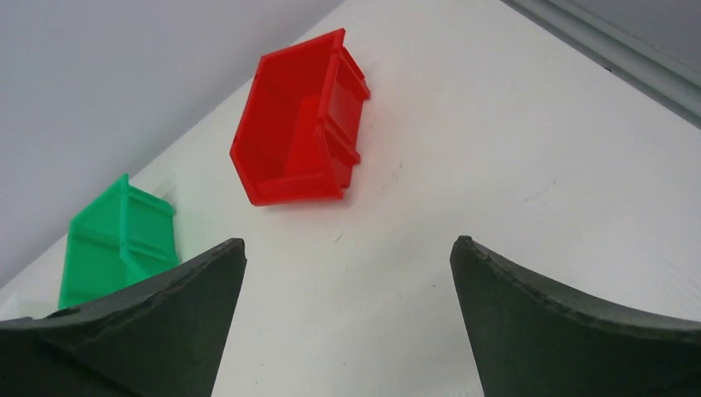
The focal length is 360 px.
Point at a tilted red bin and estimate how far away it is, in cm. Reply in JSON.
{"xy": [302, 120], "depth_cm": 46.0}
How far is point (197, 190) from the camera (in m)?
0.518
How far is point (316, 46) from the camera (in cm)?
39.7
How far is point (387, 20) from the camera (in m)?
0.478
